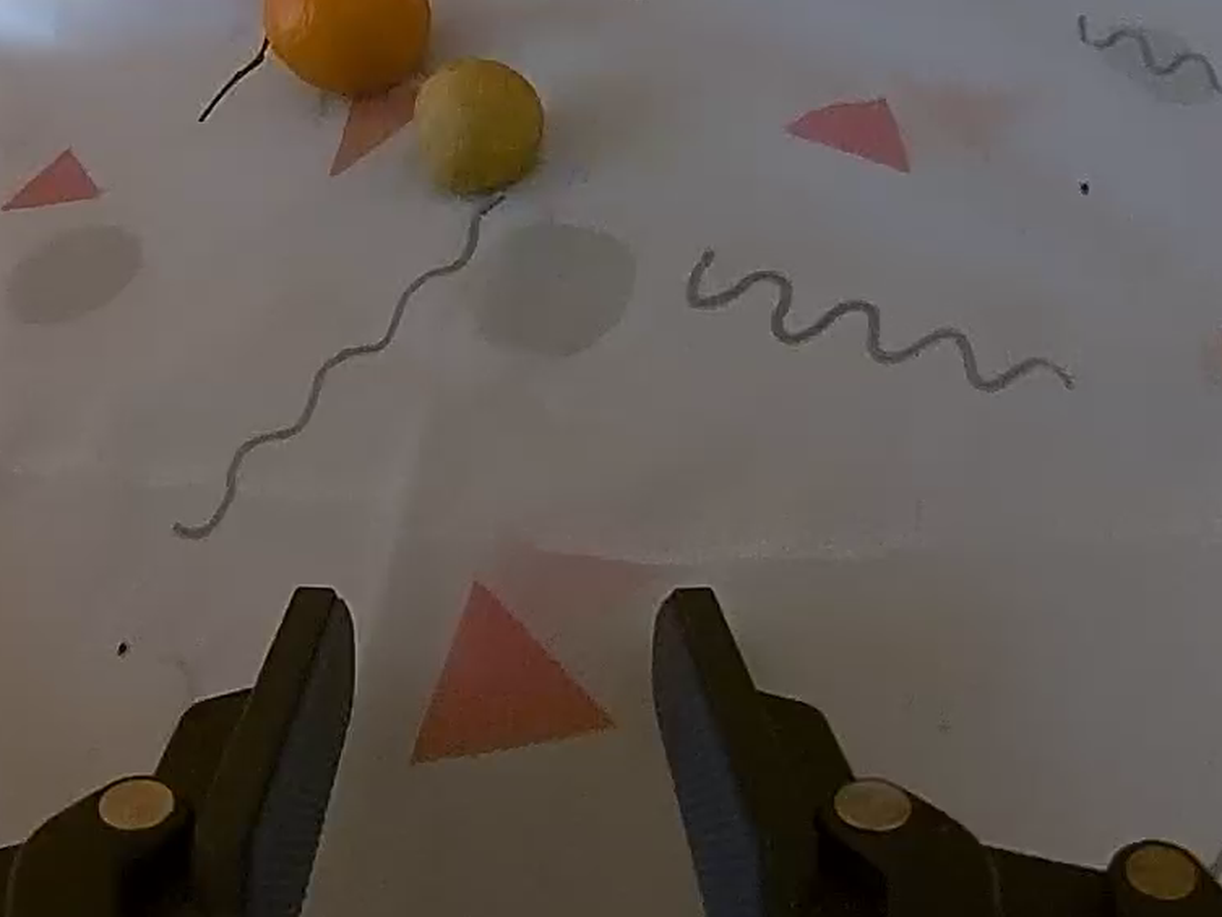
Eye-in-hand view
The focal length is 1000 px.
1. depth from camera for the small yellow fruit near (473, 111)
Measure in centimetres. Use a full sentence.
In this image, the depth of the small yellow fruit near (473, 111) is roughly 18.7 centimetres.
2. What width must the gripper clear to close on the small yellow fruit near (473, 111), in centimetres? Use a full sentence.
The physical width of the small yellow fruit near (473, 111) comes out to 2.4 centimetres.
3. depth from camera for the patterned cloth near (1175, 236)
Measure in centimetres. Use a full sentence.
From the lens, the patterned cloth near (1175, 236) is about 15.3 centimetres away.
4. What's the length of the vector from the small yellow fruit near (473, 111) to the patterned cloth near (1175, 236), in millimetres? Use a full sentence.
The Euclidean distance from the small yellow fruit near (473, 111) to the patterned cloth near (1175, 236) measures 136 millimetres.
